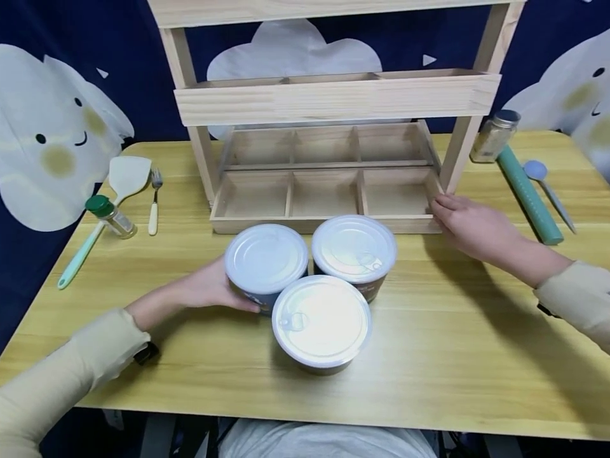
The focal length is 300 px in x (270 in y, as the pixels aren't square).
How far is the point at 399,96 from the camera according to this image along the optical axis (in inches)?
14.63

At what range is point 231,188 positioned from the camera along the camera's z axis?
1.959ft

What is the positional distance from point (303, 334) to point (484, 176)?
0.508 metres

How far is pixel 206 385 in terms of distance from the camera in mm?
386

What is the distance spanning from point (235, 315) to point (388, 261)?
0.787 feet

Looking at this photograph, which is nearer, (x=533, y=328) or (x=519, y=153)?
(x=533, y=328)

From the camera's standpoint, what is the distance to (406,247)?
0.510 m

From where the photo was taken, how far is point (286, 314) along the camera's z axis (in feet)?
1.062

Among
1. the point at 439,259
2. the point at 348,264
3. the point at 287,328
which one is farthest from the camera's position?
the point at 439,259

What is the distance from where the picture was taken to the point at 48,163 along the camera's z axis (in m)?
0.515

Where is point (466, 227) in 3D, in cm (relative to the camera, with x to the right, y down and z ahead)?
(21.1, -0.2, 40.2)

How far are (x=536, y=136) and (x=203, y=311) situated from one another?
0.793m

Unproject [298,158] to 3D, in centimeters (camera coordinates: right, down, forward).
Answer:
(-1.4, -17.8, 67.7)

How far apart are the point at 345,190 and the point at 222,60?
0.368 m

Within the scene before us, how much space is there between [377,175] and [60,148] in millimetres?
605

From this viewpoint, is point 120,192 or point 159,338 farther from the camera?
point 120,192

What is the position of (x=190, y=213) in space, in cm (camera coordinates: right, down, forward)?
(-22.7, -3.4, 57.9)

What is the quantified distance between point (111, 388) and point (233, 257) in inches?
10.35

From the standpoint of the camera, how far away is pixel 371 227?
38.2 centimetres

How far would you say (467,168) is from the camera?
61.4 centimetres

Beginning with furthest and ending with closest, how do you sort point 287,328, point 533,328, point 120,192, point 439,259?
1. point 120,192
2. point 439,259
3. point 533,328
4. point 287,328

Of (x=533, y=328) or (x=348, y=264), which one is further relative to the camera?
(x=533, y=328)

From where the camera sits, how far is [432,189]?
0.550 meters
